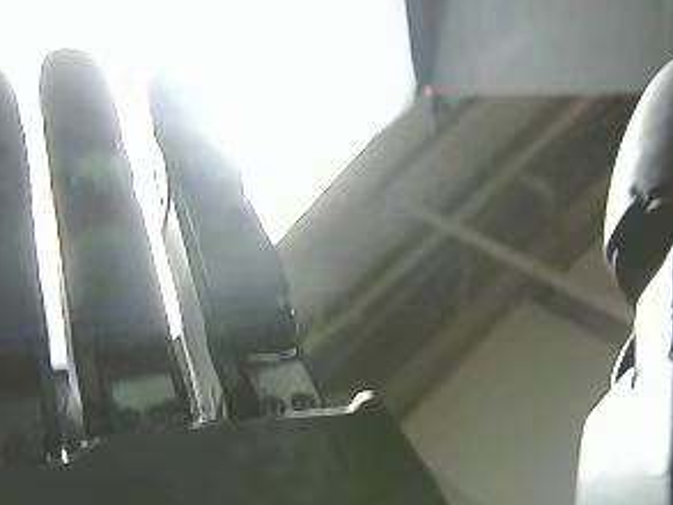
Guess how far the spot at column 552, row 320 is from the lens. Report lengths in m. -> In this image, the depth of the spot at column 552, row 320 is roughly 2.839 meters.
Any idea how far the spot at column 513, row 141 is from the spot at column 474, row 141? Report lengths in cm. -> The 3D distance between the spot at column 513, row 141 and the spot at column 474, row 141 comes to 16.1 centimeters.
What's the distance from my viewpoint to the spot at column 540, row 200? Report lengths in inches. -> The distance between the lens and the spot at column 540, row 200 is 116.8 inches.
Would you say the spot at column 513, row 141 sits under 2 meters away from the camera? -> no
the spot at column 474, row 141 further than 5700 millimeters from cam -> no
